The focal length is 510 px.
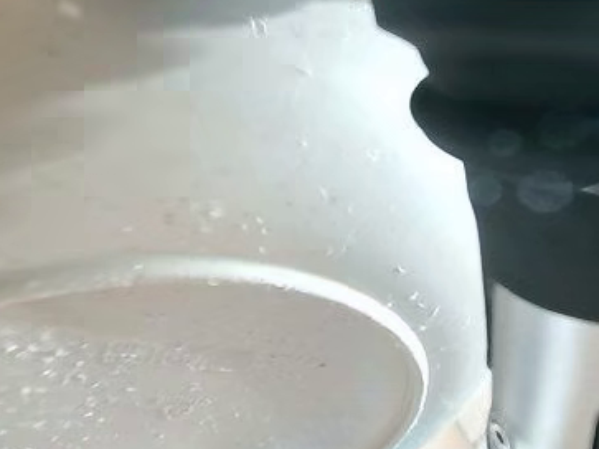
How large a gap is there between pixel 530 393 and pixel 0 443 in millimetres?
151

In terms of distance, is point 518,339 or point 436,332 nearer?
point 518,339

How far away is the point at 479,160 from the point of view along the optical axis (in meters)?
0.065

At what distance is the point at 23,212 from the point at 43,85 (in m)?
0.023

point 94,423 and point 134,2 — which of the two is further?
point 94,423

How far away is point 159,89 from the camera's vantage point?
0.298 feet

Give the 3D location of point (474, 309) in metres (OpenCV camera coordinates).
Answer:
(0.047, 0.023, 0.140)

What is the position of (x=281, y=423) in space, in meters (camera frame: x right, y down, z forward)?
(-0.006, 0.066, 0.177)

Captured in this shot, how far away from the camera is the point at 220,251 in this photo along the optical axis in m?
0.103

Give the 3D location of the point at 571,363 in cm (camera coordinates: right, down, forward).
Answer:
(4.0, 2.1, 7.7)

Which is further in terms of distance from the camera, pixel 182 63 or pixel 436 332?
pixel 436 332

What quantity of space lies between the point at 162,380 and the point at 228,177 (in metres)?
0.078

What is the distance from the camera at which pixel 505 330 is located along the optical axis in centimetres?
8.2

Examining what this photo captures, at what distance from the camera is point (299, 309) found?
5.09 inches

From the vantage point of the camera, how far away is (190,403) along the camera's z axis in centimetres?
16.2

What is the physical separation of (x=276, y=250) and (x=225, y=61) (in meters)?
0.038

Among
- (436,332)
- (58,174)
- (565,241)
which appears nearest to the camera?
(565,241)

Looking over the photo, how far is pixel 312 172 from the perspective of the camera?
0.101m

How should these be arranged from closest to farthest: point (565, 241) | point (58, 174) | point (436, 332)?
point (565, 241), point (58, 174), point (436, 332)

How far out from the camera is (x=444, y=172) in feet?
0.359

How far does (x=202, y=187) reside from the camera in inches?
3.85

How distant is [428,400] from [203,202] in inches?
4.17

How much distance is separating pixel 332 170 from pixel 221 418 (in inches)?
4.15
